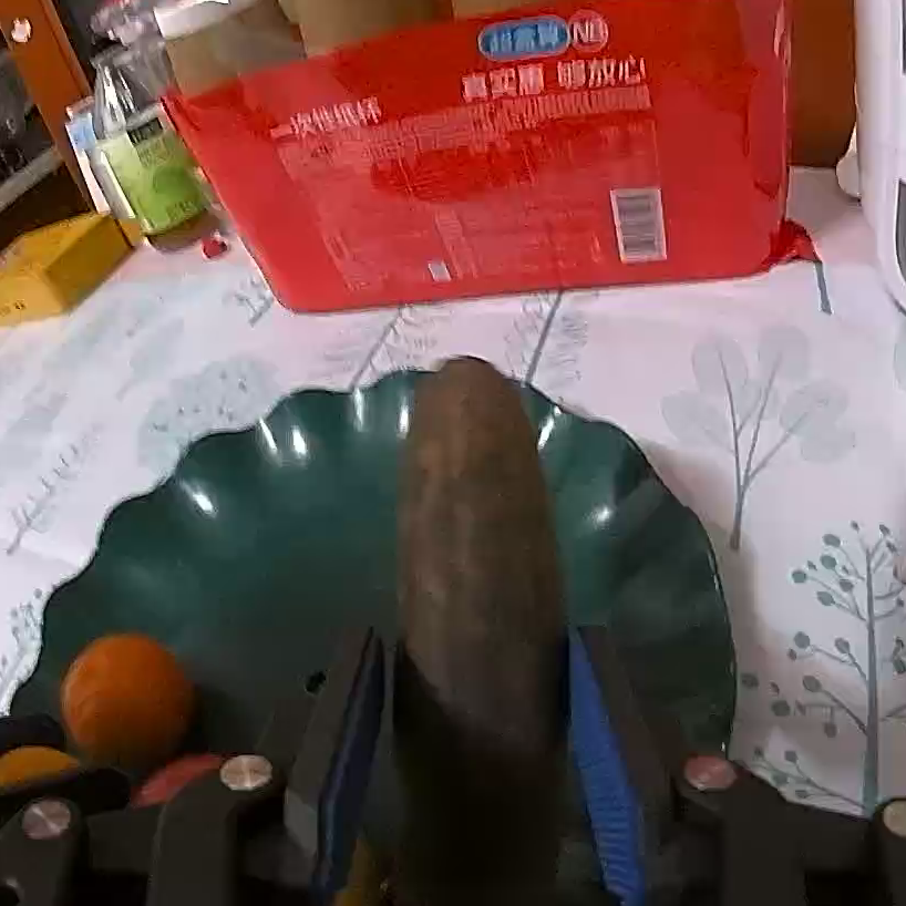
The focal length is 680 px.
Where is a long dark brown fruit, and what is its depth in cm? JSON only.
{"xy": [482, 613], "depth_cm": 11.6}
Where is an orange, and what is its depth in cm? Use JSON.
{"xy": [125, 692], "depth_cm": 18.0}
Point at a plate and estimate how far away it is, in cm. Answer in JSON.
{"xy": [255, 557], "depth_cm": 25.0}
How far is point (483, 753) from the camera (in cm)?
11.0
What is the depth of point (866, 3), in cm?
18.5
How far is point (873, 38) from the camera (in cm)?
18.6
